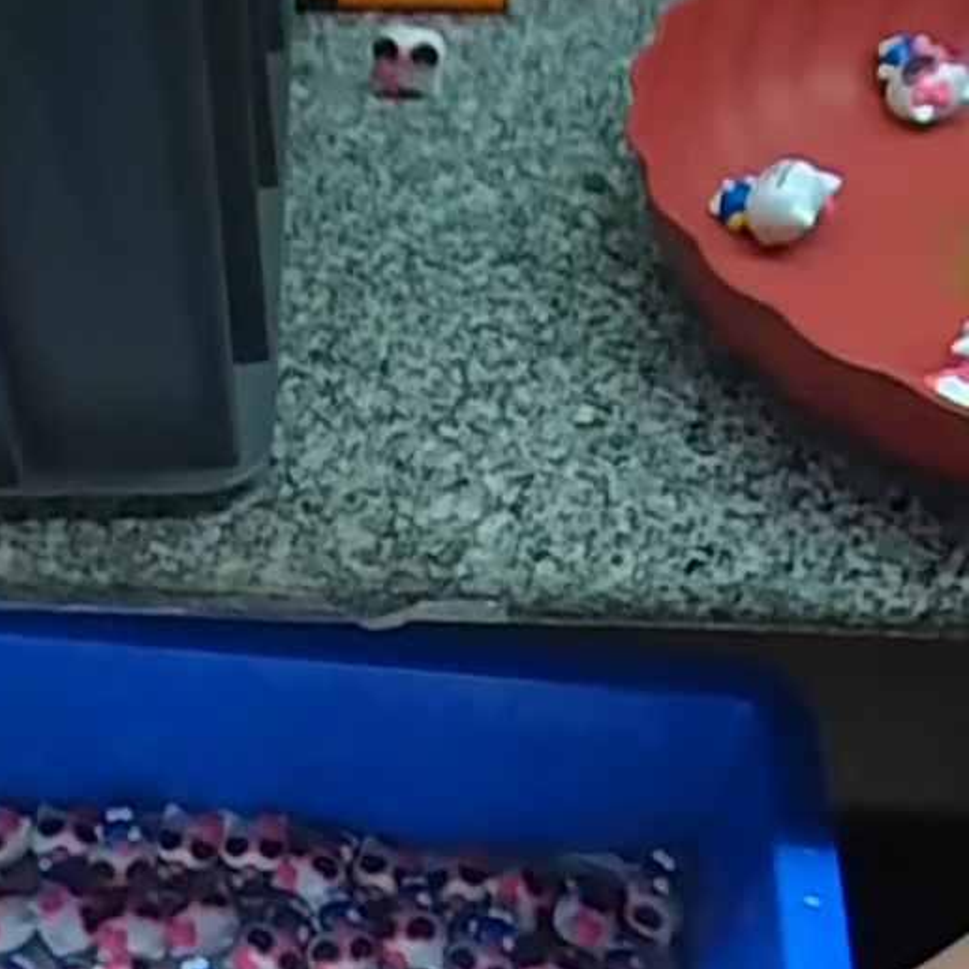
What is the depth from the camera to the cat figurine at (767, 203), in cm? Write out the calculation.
Opposite edges: (722, 181), (815, 227)
Real span across the line of sight: about 3.0 cm
Apparent span = sqrt((815 - 722)^2 + (227 - 181)^2) = 104 px
Focal length: about 1290 px
Depth = focal length * real span / apparent span = 1290 * 3.0 / 104 = 37.2 cm
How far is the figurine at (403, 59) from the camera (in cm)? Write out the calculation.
Opposite edges: (403, 22), (403, 97)
Real span across the line of sight: about 2.6 cm
Apparent span = 97 - 22 = 75 px
Depth = focal length * real span / apparent span = 1290 * 2.6 / 75 = 44.7 cm
